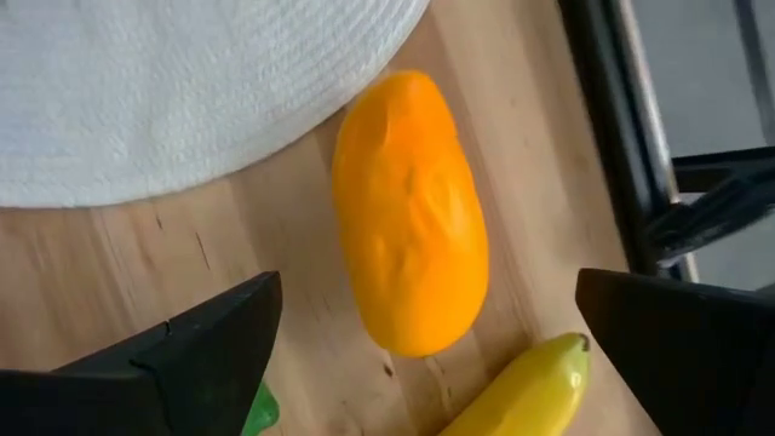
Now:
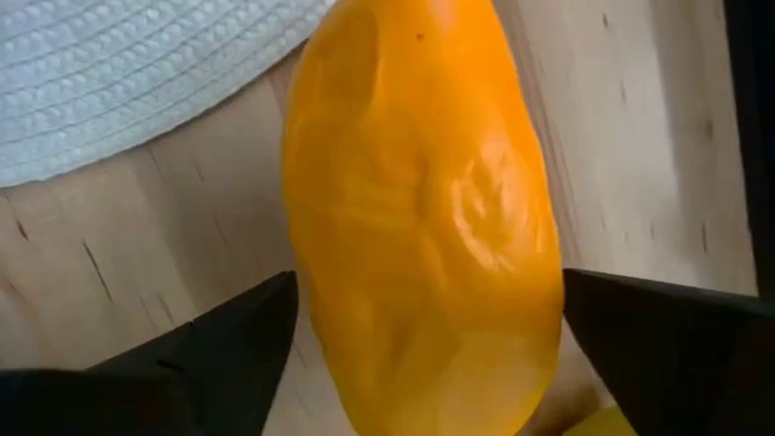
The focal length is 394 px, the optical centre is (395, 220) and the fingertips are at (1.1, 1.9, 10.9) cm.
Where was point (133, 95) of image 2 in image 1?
[236, 143]
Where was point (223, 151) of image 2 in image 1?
[286, 176]
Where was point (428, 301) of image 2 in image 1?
[412, 239]
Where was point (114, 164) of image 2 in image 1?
[220, 183]
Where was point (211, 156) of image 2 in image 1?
[278, 180]
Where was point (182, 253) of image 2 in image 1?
[256, 240]
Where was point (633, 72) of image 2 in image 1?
[531, 129]
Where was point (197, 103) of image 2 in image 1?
[273, 147]
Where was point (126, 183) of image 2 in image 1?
[226, 195]
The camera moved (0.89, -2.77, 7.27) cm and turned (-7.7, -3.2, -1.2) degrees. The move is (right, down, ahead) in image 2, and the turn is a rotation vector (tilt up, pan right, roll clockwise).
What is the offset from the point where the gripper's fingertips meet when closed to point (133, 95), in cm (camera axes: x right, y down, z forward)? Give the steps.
Match in image 1: (236, 143)
Lens distortion: small
Without the rotation = (236, 143) rotated by (7.7, 3.2, 1.2) degrees = (258, 85)
Disparity in x = 258 - 133 = 125 px
Pixels from centre = 258 - 395 = -137 px
Depth = (focal length × move right - pixels from centre × move ahead) / disparity = (394 × 0.89 - (-137) × 7.27) / 125 = (350.66 - (-995.99)) / 125 = 1346.65 / 125 = 10.8 cm
Right of the camera = (x - centre x) × depth / focal length = (133 - 395) × 10.8 / 394 = -7.2 cm
Down from the camera = (y - centre y) × depth / focal length = (95 - 220) × 10.8 / 394 = -3.4 cm
Offset = (right, down, depth) - fingertips = (-7.2, -3.4, 10.8) - (1.1, 1.9, 10.9) = (-8.3, -5.3, -0.1) cm
Between the fingers? no
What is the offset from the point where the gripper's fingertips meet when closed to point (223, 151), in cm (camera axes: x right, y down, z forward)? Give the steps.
Match in image 1: (286, 176)
Lens distortion: small
Without the rotation = (286, 176) rotated by (7.7, 3.2, 1.2) degrees = (309, 120)
Disparity in x = 309 - 223 = 86 px
Pixels from centre = 309 - 395 = -86 px
Depth = (focal length × move right - pixels from centre × move ahead) / disparity = (394 × 0.89 - (-86) × 7.27) / 86 = (350.66 - (-625.22)) / 86 = 975.88 / 86 = 11.3 cm
Right of the camera = (x - centre x) × depth / focal length = (223 - 395) × 11.3 / 394 = -4.9 cm
Down from the camera = (y - centre y) × depth / focal length = (151 - 220) × 11.3 / 394 = -2.0 cm
Offset = (right, down, depth) - fingertips = (-4.9, -2.0, 11.3) - (1.1, 1.9, 10.9) = (-6.0, -3.9, 0.4) cm
Between the fingers? no
